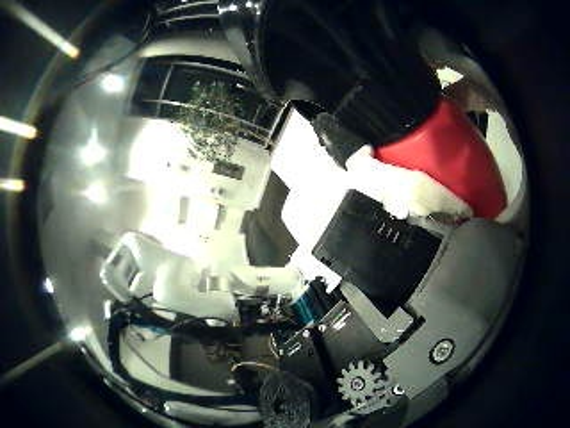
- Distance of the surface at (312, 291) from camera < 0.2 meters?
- no
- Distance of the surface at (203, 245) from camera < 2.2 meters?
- no
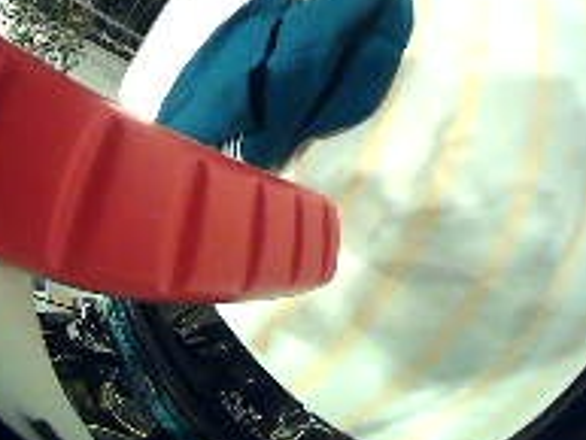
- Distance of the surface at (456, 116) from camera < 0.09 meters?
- no
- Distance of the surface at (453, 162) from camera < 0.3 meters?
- yes
